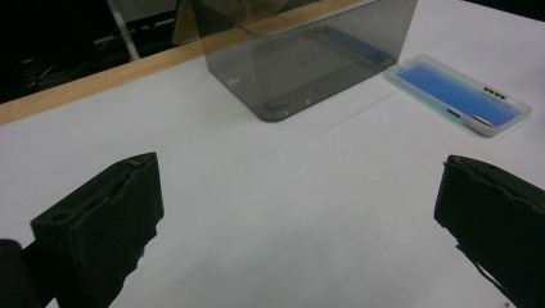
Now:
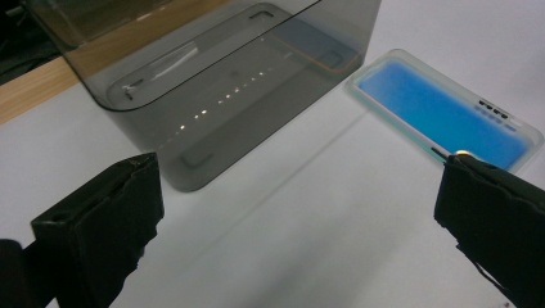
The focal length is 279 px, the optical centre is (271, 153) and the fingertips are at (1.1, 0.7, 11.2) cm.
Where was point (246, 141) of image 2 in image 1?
[312, 96]
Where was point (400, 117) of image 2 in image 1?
[426, 92]
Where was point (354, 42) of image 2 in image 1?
[390, 50]
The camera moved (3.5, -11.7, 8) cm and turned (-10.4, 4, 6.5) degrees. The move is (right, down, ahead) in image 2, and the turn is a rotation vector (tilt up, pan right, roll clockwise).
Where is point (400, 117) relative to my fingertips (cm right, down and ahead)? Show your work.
Same point in image 1: (426, 92)
Lens distortion: small
Corrected for the turn = (426, 92) rotated by (10.4, -4, -6.5) degrees = (399, 22)
Parallax in y = 22 − 117 = -95 px
Pixels from centre = 22 − 153 = -131 px
Depth = (focal length × move down − pixels from centre × move ahead) ÷ parallax = (279 × (-11.7) − (-131) × 8) ÷ (-95) = (-3264.3 − (-1048)) ÷ (-95) = -2216.3 ÷ (-95) = 23.3 cm
Right of the camera = (x − centre x) × depth ÷ focal length = (400 − 271) × 23.3 ÷ 279 = 10.8 cm
Down from the camera = (y − centre y) × depth ÷ focal length = (117 − 153) × 23.3 ÷ 279 = -3.0 cm
Offset = (right, down, depth) − fingertips = (10.8, -3.0, 23.3) − (1.1, 0.7, 11.2) = (9.7, -3.7, 12.1) cm
Would closing now pinch that exact spot? no
